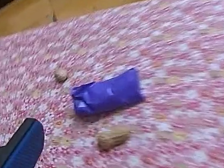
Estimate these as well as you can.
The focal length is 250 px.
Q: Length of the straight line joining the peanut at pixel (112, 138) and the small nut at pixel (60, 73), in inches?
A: 5.1in
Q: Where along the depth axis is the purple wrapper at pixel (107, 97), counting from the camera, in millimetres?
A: 261mm
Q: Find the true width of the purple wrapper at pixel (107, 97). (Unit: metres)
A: 0.035m
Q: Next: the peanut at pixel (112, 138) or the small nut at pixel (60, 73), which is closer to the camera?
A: The peanut
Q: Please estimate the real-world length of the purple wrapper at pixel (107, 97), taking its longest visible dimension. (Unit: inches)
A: 3.0in
